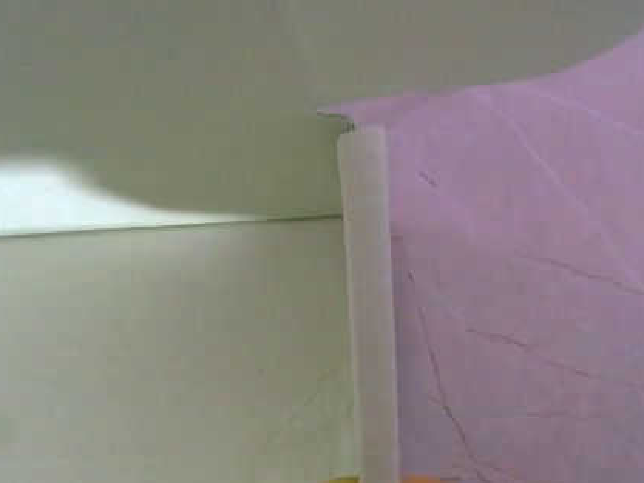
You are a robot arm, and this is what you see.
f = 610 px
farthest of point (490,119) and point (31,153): point (490,119)
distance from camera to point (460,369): 11.6 centimetres
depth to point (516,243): 11.7 centimetres
